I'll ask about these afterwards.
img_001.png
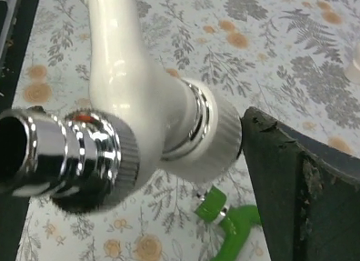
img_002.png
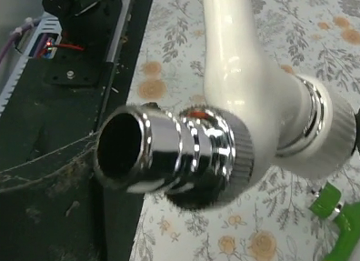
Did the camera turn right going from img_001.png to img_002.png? no
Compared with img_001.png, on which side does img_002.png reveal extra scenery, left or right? left
